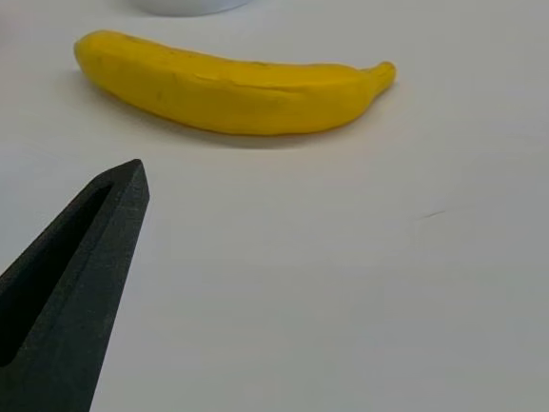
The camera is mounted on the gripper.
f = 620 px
distance from camera to the banana at pixel <227, 88> ... 341 mm.
distance from camera to the spot at <379, 327> ... 266 mm.
distance from the spot at <135, 317> to the banana at pixel <227, 88> ... 135 mm.
the spot at <450, 207> camera depth ... 314 mm.
camera depth of the spot at <108, 197> ... 115 mm.
the spot at <357, 13> depth ... 485 mm.
farther from viewpoint the spot at <135, 317> vs the spot at <60, 93> ... The spot at <60, 93>.
the spot at <313, 42> z-depth ... 454 mm.
